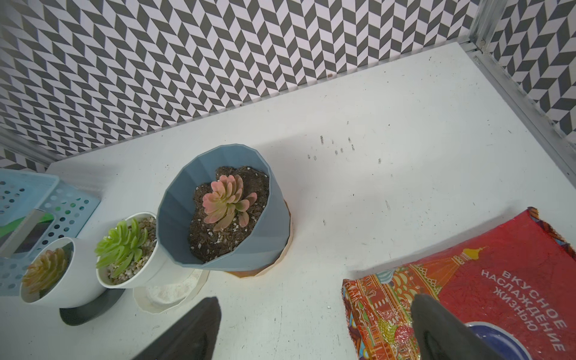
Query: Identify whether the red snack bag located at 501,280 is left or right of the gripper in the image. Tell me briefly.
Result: Easy: right.
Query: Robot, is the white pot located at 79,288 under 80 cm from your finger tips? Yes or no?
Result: yes
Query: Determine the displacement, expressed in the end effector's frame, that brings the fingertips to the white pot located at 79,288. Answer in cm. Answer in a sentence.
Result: You'd move 34.1 cm to the left, 17.7 cm down and 14.5 cm forward.
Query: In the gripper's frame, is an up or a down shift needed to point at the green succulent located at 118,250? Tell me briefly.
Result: You'd move down.
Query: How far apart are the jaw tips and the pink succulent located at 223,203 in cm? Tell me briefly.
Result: 15.4 cm.
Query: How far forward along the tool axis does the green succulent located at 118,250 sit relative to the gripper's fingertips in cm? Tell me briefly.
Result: 11.9 cm along the approach axis.
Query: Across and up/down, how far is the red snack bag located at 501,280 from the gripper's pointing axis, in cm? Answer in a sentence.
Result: It's 18.9 cm to the right and 7.2 cm down in the gripper's frame.
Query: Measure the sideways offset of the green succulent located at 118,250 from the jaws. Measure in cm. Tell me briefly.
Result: Just about 22.0 cm to the left.
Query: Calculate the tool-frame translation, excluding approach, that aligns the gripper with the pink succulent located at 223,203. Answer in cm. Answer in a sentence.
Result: Move the gripper 8.6 cm to the left and 2.4 cm down.
